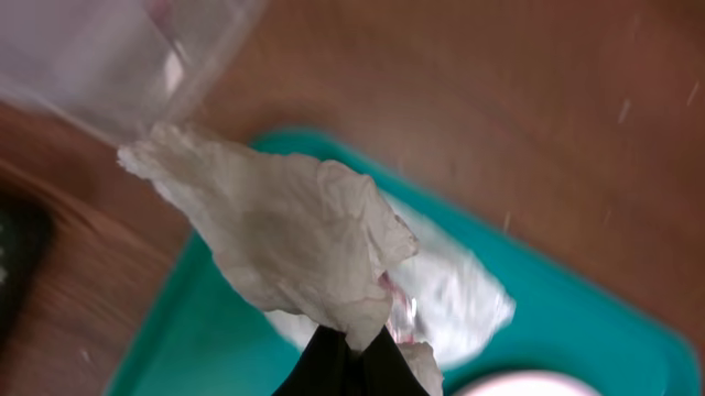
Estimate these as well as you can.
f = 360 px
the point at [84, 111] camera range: 23.2 centimeters
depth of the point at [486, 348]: 28.0 centimeters
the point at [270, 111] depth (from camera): 25.5 centimeters
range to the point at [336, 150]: 26.3 centimeters
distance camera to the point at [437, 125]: 27.6 centimeters
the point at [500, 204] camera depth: 28.6 centimeters
